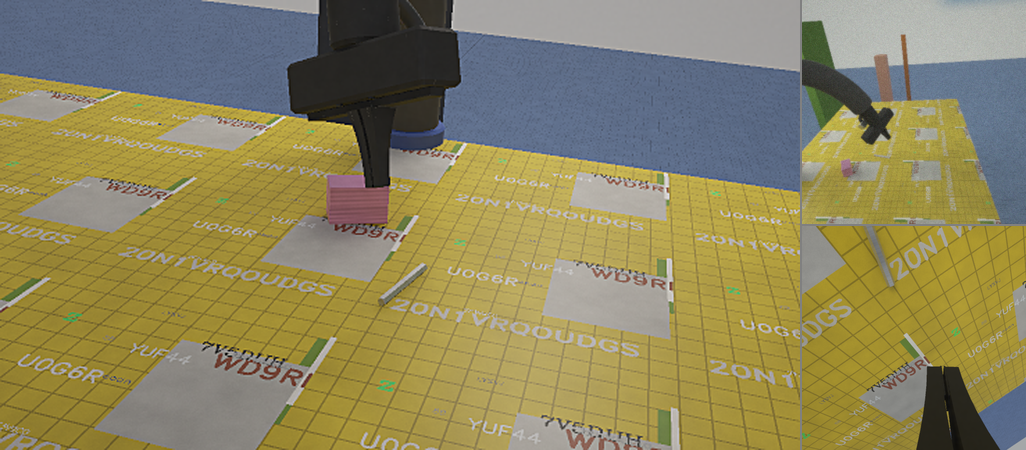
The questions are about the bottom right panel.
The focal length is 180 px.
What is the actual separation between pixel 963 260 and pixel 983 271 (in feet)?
0.099

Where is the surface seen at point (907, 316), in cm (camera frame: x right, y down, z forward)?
(-0.7, -2.3, 18.9)

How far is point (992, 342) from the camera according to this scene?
26.3cm

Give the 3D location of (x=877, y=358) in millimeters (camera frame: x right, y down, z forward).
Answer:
(-42, 24, 208)

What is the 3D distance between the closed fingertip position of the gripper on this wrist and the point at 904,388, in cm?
17.1

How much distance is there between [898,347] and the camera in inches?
8.25

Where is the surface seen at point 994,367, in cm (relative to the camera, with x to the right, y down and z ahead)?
(13.8, 5.1, 30.4)

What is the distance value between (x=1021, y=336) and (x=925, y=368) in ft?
0.545

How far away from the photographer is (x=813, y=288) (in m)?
0.147

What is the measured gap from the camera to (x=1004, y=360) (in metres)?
0.304

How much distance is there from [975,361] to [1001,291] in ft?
0.373

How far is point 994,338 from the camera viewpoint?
0.260 m

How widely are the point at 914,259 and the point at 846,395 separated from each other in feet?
0.571

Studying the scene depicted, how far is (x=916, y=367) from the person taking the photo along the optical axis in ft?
0.781

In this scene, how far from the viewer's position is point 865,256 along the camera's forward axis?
145 millimetres

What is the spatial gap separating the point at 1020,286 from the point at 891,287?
164 mm

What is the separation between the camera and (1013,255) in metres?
0.190

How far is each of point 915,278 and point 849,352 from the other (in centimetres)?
10.0

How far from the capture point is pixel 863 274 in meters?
0.153
